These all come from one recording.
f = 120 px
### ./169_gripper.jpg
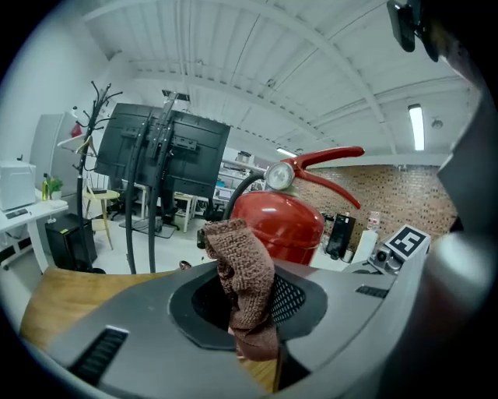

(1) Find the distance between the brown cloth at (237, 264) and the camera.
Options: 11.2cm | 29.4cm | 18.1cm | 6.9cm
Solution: 6.9cm
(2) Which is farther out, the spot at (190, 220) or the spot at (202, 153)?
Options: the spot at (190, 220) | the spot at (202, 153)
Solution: the spot at (190, 220)
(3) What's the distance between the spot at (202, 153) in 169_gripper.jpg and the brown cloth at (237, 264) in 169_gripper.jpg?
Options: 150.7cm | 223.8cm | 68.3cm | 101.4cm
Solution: 101.4cm
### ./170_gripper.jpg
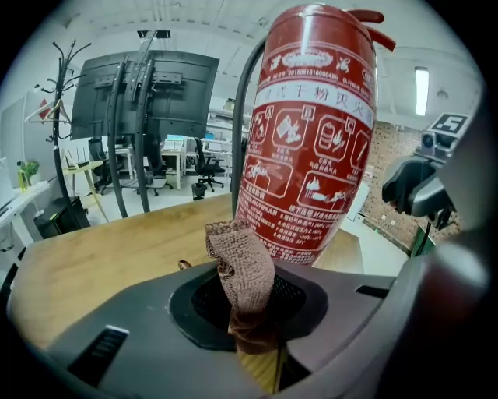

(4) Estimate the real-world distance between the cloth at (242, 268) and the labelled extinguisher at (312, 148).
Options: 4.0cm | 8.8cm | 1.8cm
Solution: 8.8cm
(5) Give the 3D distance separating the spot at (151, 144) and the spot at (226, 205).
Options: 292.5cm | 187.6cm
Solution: 187.6cm
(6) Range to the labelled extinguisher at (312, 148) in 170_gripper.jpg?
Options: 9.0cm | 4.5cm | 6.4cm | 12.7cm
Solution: 6.4cm
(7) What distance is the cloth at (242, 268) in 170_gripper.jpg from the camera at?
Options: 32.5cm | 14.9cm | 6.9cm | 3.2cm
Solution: 6.9cm
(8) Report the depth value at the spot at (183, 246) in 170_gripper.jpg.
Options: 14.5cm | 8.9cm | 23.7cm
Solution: 23.7cm
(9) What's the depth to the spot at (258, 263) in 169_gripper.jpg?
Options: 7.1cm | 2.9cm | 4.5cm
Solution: 7.1cm
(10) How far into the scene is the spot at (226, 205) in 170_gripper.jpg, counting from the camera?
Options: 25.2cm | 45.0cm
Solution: 45.0cm
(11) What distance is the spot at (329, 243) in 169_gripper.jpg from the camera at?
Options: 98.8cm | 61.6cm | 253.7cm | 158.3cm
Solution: 253.7cm
